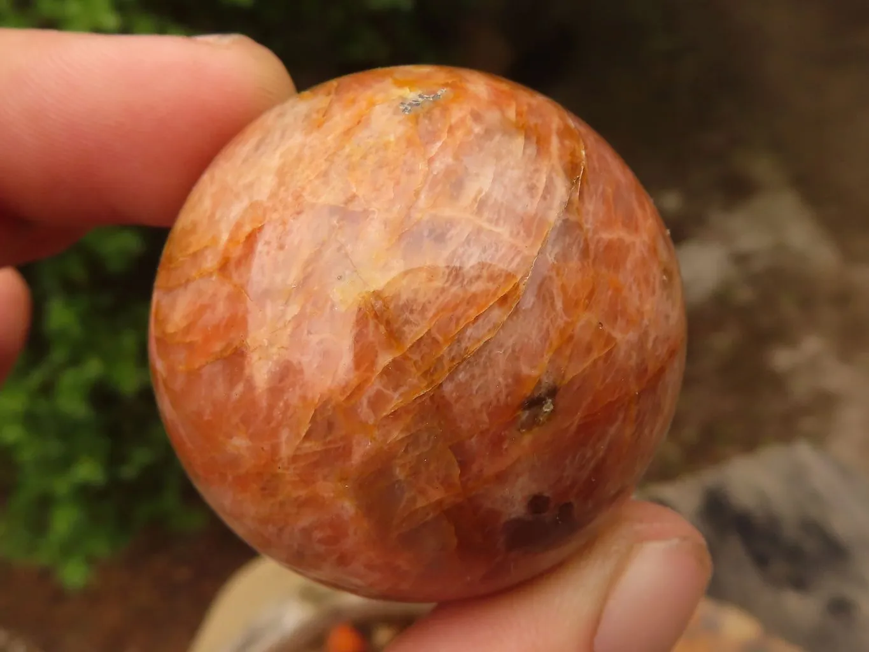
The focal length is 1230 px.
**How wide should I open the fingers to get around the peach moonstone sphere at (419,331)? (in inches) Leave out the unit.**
1.8

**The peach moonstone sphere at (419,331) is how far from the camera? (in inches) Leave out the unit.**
3.9

